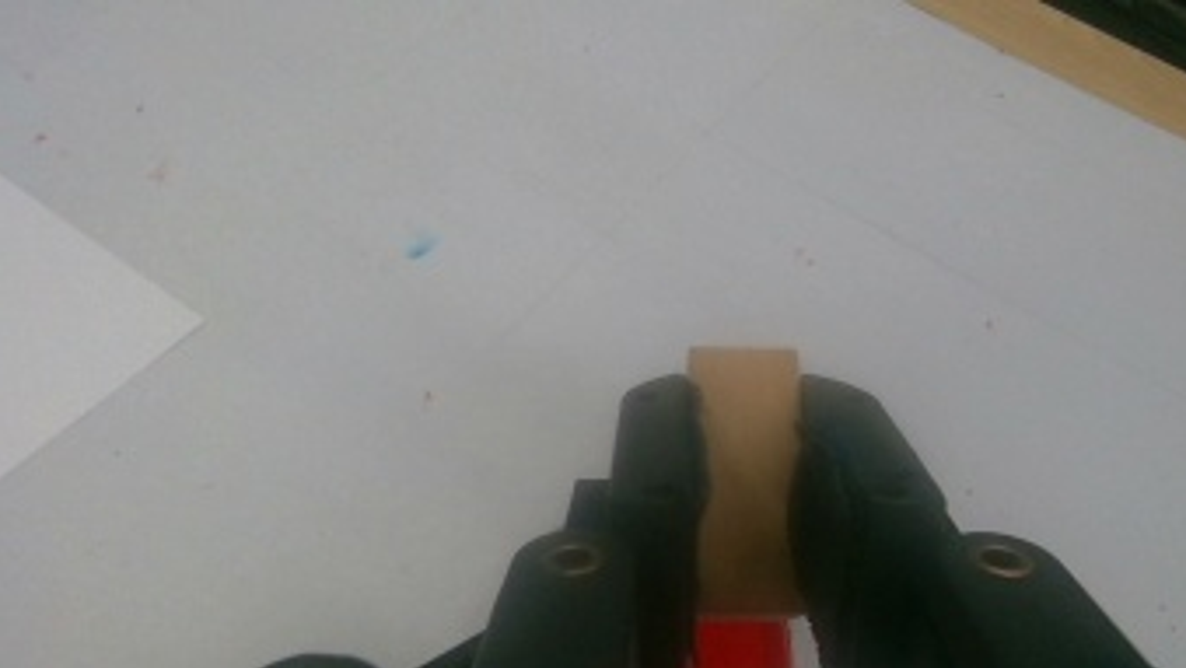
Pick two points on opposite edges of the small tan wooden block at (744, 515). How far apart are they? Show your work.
True size ≈ 3.9 cm
Edges: (743, 347), (746, 616)
Size in the image = √((746 - 743)² + (616 - 347)²) = 269 px
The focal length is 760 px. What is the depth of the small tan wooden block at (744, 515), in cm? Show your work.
Distance = focal length × true size / size in the image = 760 × 3.9 / 269 = 11.0 cm
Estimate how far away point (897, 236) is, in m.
0.297
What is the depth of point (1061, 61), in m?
0.390
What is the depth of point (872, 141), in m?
0.323
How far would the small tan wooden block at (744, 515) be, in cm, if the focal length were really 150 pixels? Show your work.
Distance = focal length × true size / size in the image = 150 × 3.9 / 269 = 2.2 cm
